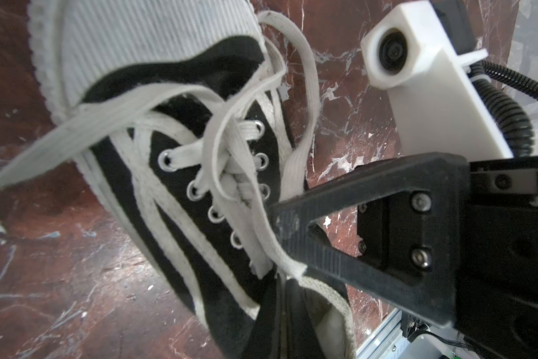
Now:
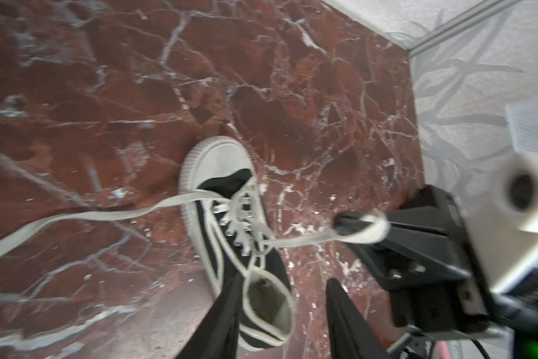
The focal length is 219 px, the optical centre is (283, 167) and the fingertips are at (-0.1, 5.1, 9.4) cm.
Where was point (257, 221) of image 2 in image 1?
[286, 180]
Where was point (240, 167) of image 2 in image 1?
[225, 29]
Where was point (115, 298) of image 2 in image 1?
out of view
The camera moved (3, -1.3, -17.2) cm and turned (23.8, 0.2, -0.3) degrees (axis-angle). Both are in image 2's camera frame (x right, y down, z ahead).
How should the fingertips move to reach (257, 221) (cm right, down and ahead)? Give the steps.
In image 1: (286, 180)
Lens distortion: small
Without the rotation = (286, 180) rotated by (-23.8, -0.2, 0.3) degrees = (285, 280)
Parallax in y = 280 − 221 = 59 px
Pixels from centre = 280 − 167 = 113 px
Depth = (focal length × move down − pixels from centre × move ahead) / parallax = (219 × (-1.3) − 113 × (-17.2)) / 59 = (-284.7 − (-1943.6)) / 59 = 1658.9 / 59 = 28.1 cm
Right of the camera ≈ -3.4 cm
Down from the camera ≈ 6.5 cm
Offset = (right, down, depth) − fingertips = (-3.4, 6.5, 28.1) − (-0.1, 5.1, 9.4) = (-3.3, 1.4, 18.7) cm
Between the fingers? no
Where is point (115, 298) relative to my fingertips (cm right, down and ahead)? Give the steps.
In image 1: out of view, so can't triangulate
Depth ≈ 22.3 cm
Right of the camera ≈ -17.2 cm
Down from the camera ≈ 12.6 cm
Offset = (right, down, depth) − fingertips = (-17.2, 12.6, 22.3) − (-0.1, 5.1, 9.4) = (-17.1, 7.5, 12.9) cm
Between the fingers? no
